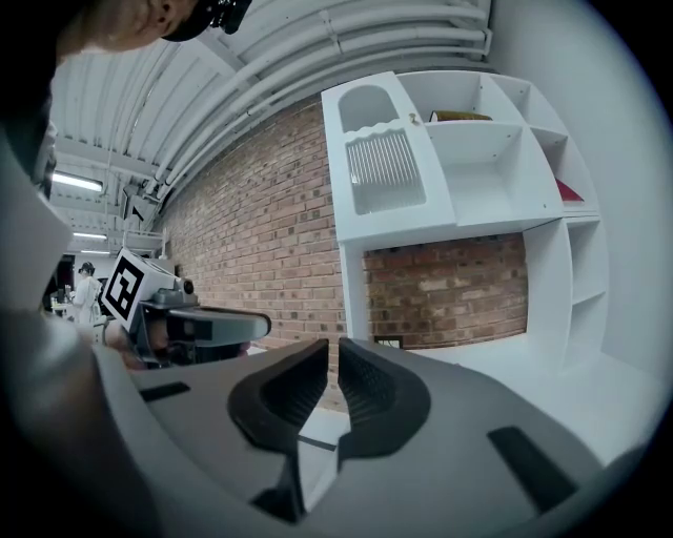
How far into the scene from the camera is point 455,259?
57.1 centimetres

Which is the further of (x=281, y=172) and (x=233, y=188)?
(x=233, y=188)

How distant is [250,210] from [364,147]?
2.831 feet

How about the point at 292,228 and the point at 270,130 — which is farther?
the point at 270,130

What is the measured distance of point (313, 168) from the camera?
0.809m

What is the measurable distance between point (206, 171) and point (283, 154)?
1123mm

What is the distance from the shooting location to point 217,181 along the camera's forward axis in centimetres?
114.6

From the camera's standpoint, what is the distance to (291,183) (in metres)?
0.854

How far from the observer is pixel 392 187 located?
0.378m

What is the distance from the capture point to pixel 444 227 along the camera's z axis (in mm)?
334

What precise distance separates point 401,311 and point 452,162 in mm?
672

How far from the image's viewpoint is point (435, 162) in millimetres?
327

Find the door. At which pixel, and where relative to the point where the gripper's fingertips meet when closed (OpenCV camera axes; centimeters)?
(387,168), offset (14.2, -31.0, 27.4)

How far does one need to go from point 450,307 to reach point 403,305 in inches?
8.04

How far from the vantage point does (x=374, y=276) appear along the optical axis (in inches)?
26.95

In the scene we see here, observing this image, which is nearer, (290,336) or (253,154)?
(290,336)

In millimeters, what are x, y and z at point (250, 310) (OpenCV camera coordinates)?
(-562, 305, 937)

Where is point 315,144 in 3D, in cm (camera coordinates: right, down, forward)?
(-12.6, -70.9, 81.0)
